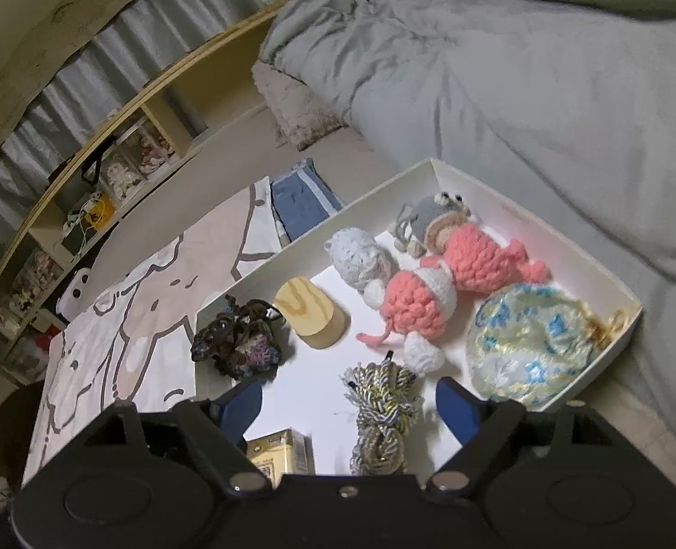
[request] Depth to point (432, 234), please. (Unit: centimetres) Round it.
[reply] 29 centimetres
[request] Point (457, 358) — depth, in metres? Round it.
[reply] 0.24 metres
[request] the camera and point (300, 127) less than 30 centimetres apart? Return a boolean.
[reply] false
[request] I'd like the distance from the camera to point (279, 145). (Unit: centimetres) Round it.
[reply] 79 centimetres
